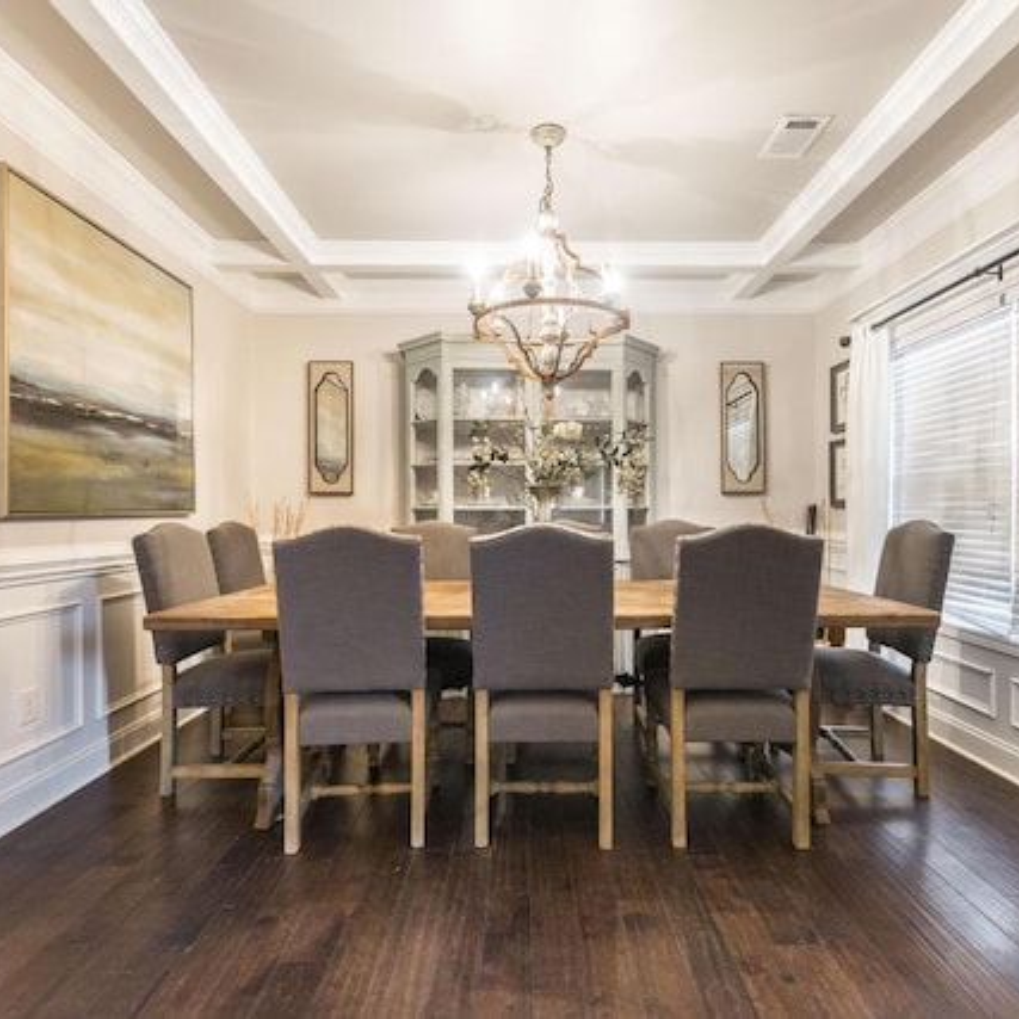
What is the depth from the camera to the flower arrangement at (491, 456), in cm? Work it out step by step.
Edges: (485, 424), (479, 498)
Real span parallel to the image plane ≈ 35.6 cm
Span in pixels = sqrt((485 - 479)^2 + (498 - 424)^2) = 74 px
Focal length ≈ 710 px
Depth = focal length * real span / span in pixels = 710 * 35.6 / 74 = 341.6 cm
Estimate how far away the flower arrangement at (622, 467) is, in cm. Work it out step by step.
Edges: (631, 422), (632, 503)
Real span parallel to the image plane ≈ 37.6 cm
Span in pixels = sqrt((632 - 631)^2 + (503 - 422)^2) = 81 px
Depth = focal length * real span / span in pixels = 710 * 37.6 / 81 = 329.6 cm
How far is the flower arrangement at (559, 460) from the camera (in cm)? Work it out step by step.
Edges: (526, 456), (601, 456)
Real span parallel to the image plane ≈ 32.0 cm
Span in pixels = 601 - 526 = 75 px
Depth = focal length * real span / span in pixels = 710 * 32.0 / 75 = 302.9 cm
